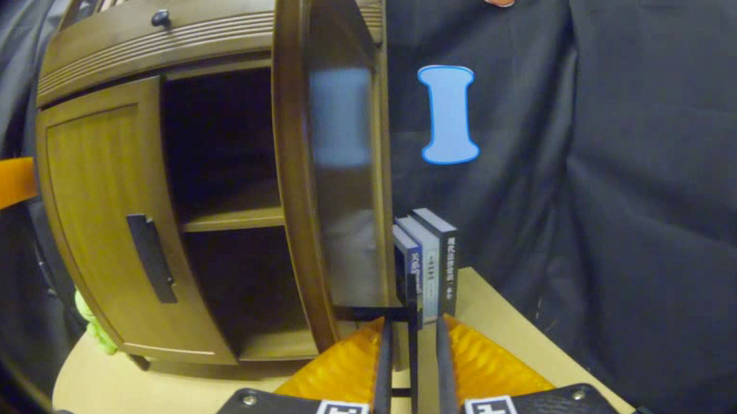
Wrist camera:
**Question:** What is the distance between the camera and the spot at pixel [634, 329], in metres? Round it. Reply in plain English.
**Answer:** Around 0.52 m.

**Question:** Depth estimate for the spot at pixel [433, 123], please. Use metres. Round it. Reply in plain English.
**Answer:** 0.75 m.

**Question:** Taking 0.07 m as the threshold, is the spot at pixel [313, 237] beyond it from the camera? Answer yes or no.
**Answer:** Yes.

